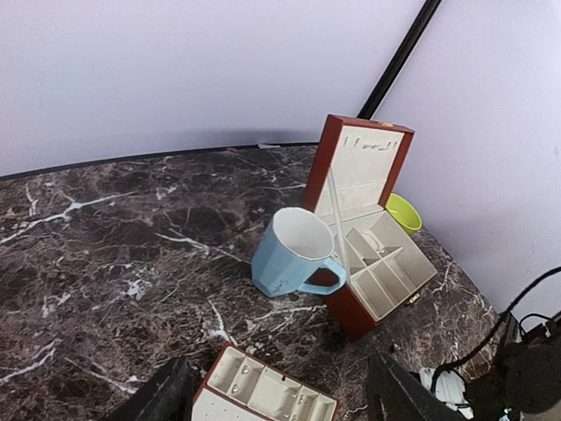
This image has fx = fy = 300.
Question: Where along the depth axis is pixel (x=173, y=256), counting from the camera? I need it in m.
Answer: 0.391 m

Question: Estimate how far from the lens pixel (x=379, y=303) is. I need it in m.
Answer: 0.452 m

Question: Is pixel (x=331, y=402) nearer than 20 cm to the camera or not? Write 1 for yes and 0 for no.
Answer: 0

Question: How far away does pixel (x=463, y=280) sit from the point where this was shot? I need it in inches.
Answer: 25.2 in

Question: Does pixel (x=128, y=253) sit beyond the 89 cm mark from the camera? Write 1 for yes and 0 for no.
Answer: 0

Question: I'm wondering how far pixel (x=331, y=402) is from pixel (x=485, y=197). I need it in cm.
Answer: 66.9 cm

